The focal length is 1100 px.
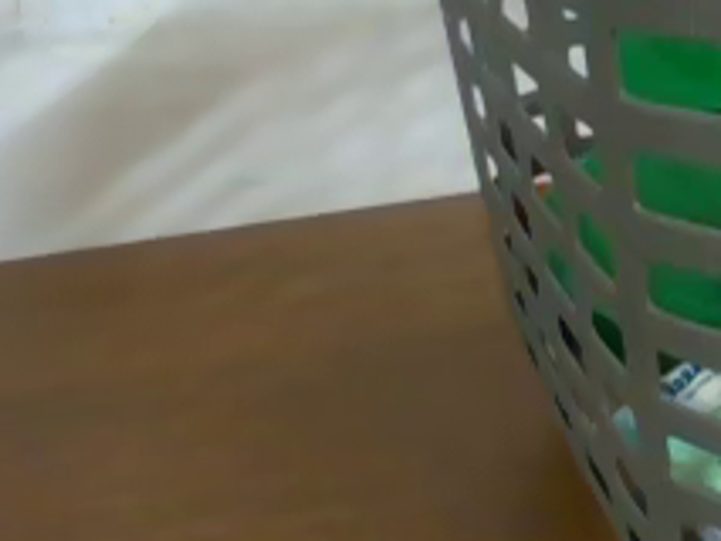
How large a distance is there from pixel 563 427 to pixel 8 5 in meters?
0.369

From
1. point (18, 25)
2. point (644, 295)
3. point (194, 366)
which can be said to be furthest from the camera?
point (18, 25)

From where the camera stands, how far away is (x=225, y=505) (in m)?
0.405

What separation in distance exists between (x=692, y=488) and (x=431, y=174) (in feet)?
1.318

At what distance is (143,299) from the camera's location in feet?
1.871

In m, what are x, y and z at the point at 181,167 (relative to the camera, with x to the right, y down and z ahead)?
(-0.098, -0.056, 0.624)

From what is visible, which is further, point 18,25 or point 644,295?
point 18,25

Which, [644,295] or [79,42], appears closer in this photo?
[644,295]

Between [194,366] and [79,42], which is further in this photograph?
[79,42]

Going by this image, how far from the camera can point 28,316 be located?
57.5 centimetres

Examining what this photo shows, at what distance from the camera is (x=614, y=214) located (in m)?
0.217

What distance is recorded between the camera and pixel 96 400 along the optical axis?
487 millimetres

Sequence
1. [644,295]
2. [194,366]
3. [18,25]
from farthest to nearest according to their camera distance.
[18,25] > [194,366] > [644,295]

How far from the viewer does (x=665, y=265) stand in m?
0.211

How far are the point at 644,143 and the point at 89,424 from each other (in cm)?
33.0

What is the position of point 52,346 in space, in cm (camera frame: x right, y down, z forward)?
(-14.7, 3.7, 54.0)

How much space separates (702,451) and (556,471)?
153 millimetres

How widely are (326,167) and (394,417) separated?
222 millimetres

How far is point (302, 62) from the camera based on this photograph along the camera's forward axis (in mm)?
597

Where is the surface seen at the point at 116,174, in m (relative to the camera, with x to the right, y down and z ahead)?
(-0.134, -0.053, 0.626)

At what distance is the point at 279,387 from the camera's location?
0.474 metres

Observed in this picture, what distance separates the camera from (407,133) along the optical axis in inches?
24.28

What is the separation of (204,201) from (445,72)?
15.3cm
